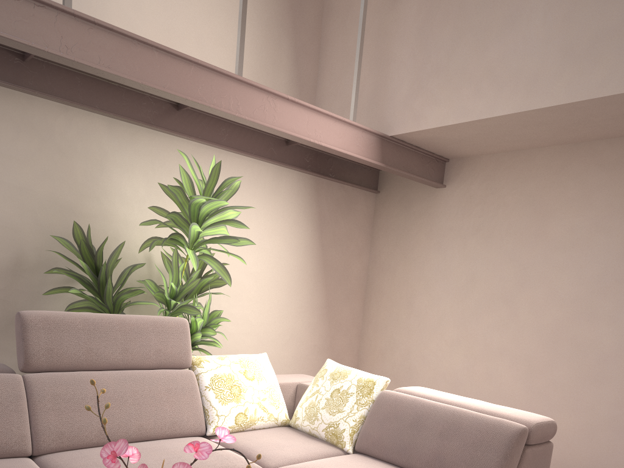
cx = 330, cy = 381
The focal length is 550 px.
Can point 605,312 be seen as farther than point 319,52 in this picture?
No

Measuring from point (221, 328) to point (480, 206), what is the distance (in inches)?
82.3

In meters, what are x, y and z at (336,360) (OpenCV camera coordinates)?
(0.05, -0.18, 4.83)

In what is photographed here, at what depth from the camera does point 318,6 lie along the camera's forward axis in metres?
4.16

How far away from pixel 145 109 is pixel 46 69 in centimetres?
55

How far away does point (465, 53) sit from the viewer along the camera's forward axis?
3.31 meters

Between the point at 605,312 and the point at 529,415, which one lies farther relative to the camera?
the point at 605,312

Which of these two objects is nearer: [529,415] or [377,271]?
[529,415]

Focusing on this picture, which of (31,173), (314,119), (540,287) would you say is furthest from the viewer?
(540,287)

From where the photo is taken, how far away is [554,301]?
3.66 m

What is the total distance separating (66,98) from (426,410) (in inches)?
102

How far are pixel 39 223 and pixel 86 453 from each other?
1.56 metres

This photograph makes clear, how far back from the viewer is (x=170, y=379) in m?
2.69

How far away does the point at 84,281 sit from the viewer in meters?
2.95

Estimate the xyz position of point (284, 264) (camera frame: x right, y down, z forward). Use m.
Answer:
(-0.35, -0.91, 4.27)

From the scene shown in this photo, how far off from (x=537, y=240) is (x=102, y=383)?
2893mm

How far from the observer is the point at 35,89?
9.65 feet

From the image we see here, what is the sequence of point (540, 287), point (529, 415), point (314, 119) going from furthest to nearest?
1. point (540, 287)
2. point (314, 119)
3. point (529, 415)

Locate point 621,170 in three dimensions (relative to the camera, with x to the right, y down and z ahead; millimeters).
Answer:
(1751, -1273, 3329)

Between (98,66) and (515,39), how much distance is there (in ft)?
7.25

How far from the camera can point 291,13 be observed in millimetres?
4019

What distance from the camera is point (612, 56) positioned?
2709 mm

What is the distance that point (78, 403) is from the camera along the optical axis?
93.1 inches
